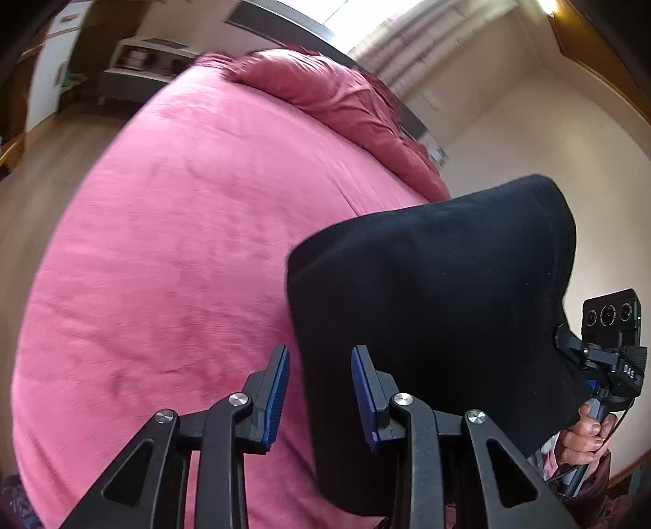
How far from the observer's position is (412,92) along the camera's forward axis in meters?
1.584

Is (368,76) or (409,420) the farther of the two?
(368,76)

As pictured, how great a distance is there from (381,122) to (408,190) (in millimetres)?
383

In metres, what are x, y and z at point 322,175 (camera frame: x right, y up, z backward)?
(0.008, 0.259, -0.566)

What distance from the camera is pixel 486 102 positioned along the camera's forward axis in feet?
5.506

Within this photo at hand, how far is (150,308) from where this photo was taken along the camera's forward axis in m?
0.183

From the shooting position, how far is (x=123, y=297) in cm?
17.2

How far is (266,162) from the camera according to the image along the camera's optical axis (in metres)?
0.434

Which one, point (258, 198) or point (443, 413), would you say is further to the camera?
point (258, 198)

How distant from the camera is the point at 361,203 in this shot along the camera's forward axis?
609mm

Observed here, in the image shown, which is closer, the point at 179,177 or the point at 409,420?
the point at 409,420

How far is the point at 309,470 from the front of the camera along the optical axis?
0.588 ft

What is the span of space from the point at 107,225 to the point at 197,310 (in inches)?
5.62

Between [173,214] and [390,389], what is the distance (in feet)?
0.908

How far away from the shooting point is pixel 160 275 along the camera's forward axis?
7.93 inches

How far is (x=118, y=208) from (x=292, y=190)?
0.298 m

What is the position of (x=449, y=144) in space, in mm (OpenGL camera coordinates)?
(1400, 1487, -2129)

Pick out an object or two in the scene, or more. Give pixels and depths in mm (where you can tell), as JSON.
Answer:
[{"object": "pink bed", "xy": [171, 243], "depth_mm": 224}, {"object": "black pants", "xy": [427, 293]}]
